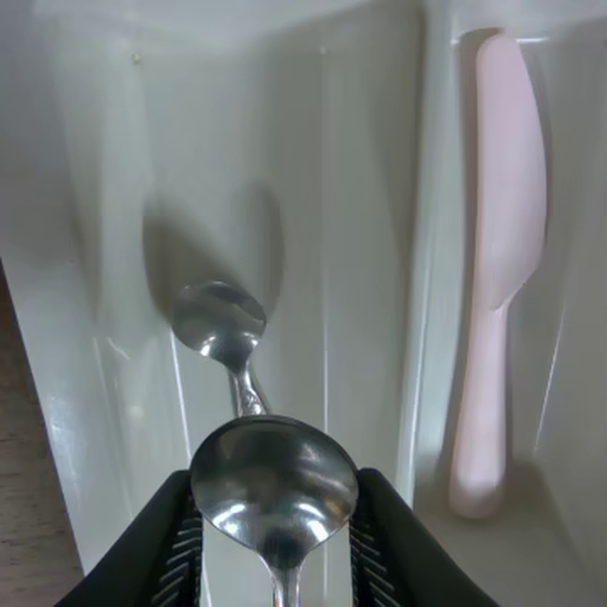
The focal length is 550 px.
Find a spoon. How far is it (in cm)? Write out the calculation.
Position in the image: (273, 486)
Edges: (226, 423), (321, 542)
Apparent span = sqrt((321 - 226)^2 + (542 - 423)^2) = 152 px
Actual span: about 2.5 cm
Depth = focal length * actual span / apparent span = 550 * 2.5 / 152 = 9.0 cm
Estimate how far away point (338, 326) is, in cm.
18.1
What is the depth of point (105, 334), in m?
0.147
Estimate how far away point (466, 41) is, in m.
0.145
